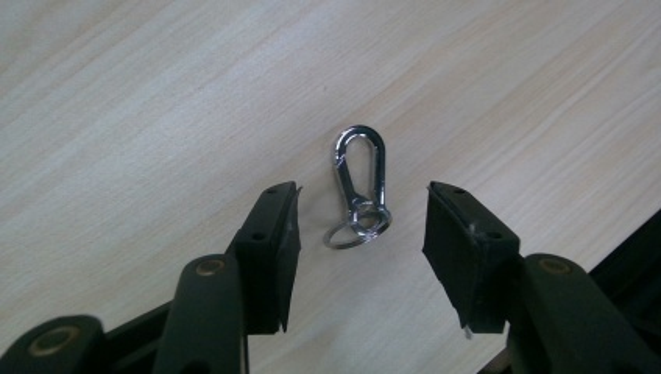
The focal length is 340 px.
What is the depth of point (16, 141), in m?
0.125
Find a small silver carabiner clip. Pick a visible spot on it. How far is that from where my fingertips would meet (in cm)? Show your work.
Where the fingertips would meet: pixel (359, 209), depth ≈ 11.4 cm
Small silver carabiner clip: pixel (365, 209), depth ≈ 15.2 cm
Ahead = object depth − fingertip depth = 15.2 − 11.4 = 3.8 cm
Right of the fingertips ≈ 0.6 cm
Down from the fingertips ≈ 0.3 cm
Distance = √(ahead² + right² + down²) = √(3.8² + 0.6² + 0.3²) = 3.9 cm
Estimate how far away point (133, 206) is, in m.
0.135
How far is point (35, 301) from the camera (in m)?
0.131
